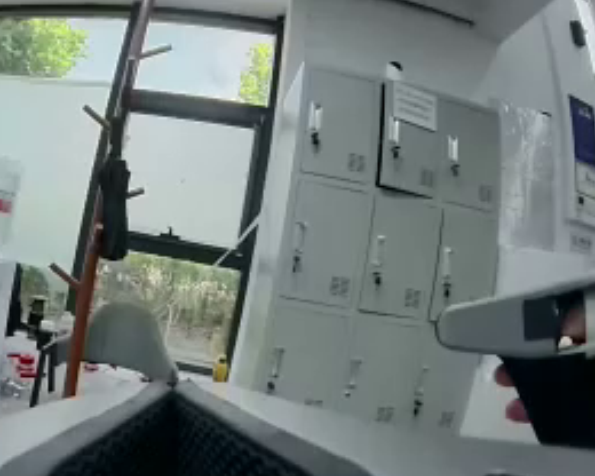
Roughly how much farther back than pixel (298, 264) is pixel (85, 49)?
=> Approximately 0.49 meters.
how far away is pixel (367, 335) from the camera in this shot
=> Approximately 1.29 meters.
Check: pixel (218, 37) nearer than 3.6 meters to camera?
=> Yep.
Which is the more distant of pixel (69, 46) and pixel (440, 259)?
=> Pixel (69, 46).
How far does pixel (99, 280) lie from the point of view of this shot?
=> Approximately 1.71 meters.
